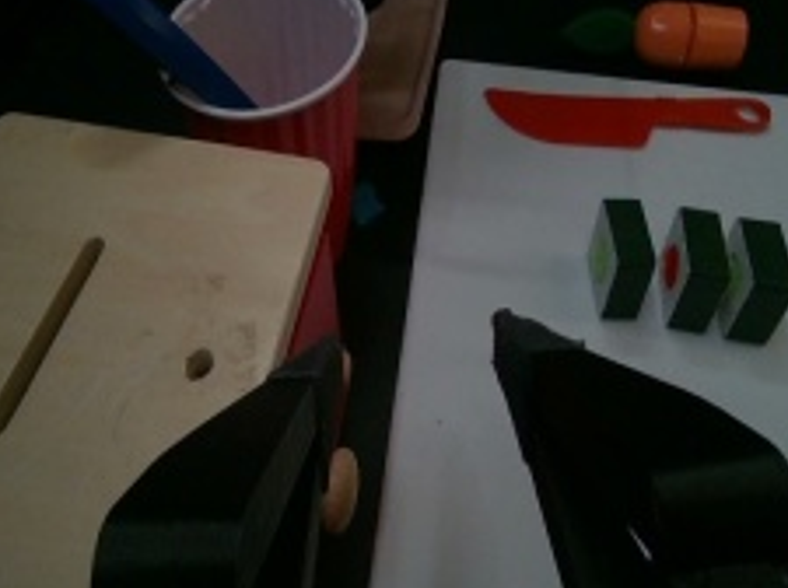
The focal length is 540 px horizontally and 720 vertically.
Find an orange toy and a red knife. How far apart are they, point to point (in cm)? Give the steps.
Orange toy: pixel (695, 33), depth ~ 37.1 cm
Red knife: pixel (625, 120), depth ~ 35.8 cm
Offset across the image ~ 7.3 cm
Depth offset = 37.1 - 35.8 = 1.3 cm
Straight-line distance = sqrt(offset across the image**2 + depth offset**2) = sqrt(7.3**2 + 1.3**2) = 7.4 cm
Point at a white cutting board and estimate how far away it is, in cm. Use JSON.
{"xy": [488, 197], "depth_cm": 32.4}
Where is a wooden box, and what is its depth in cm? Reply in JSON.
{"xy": [134, 260], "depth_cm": 17.2}
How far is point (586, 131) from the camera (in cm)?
35.3
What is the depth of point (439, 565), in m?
0.22
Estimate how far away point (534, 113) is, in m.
0.36
